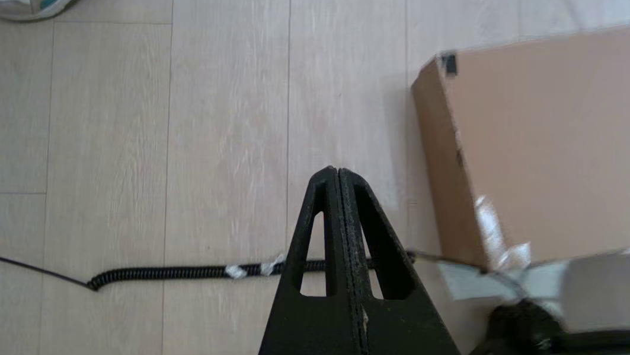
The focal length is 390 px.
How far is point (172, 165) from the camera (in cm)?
61.3
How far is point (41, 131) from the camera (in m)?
0.604
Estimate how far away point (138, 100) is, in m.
0.613
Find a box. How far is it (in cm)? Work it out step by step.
Location: (549, 113)
Edges: (539, 40), (573, 257)
Size in the image = √((573 - 539)² + (257 - 40)²) = 220 px
Actual size ≈ 28.4 cm
Depth = focal length · actual size / size in the image = 390 · 28.4 / 220 = 50.3 cm
